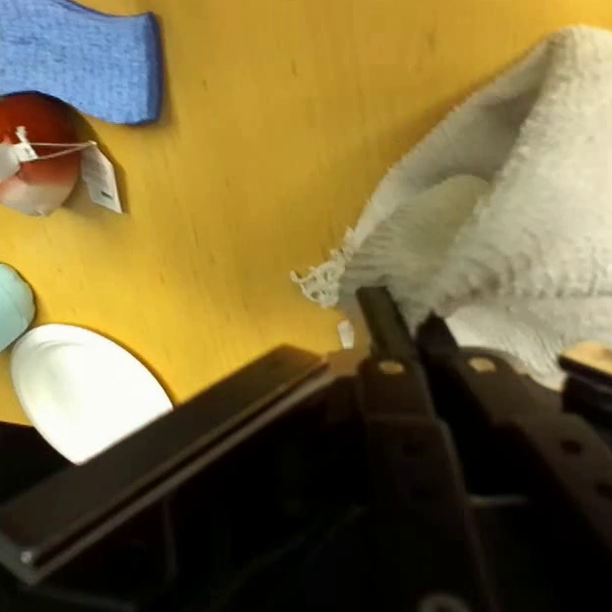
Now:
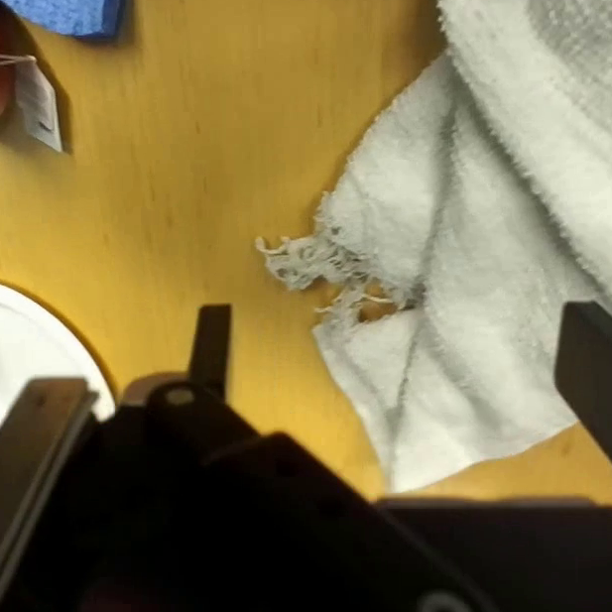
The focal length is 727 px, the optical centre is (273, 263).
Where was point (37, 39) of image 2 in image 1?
[96, 128]
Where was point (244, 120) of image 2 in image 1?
[262, 172]
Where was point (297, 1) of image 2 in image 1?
[291, 80]
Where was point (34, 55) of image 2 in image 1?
[94, 140]
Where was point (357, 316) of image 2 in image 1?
hidden
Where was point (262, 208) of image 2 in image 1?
[283, 239]
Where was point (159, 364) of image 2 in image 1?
[213, 379]
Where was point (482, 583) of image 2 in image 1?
on the gripper
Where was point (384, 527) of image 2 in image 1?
on the gripper
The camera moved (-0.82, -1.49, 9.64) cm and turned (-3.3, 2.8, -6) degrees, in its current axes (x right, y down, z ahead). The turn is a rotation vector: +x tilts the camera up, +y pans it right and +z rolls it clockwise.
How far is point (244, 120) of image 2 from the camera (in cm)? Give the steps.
In image 1: (262, 172)
Lens distortion: small
With the camera's turn undone = (262, 172) rotated by (3.3, -2.8, 6) degrees = (238, 126)
Parallax in x = 238 − 244 = -6 px, too small to triangulate
Depth ≈ 36.2 cm
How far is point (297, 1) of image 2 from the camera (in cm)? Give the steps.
In image 1: (291, 80)
Lens distortion: small
With the camera's turn undone = (291, 80) rotated by (3.3, -2.8, 6) degrees = (277, 36)
Parallax in y = 36 − 1 = 35 px
Pixels from centre = 36 − 263 = -227 px
Depth = (focal length × move down − pixels from centre × move ahead) ÷ parallax = (727 × (-1.49) − (-227) × 9.64) ÷ 35 = (-1083.23 − (-2188.28)) ÷ 35 = 1105.05 ÷ 35 = 31.6 cm
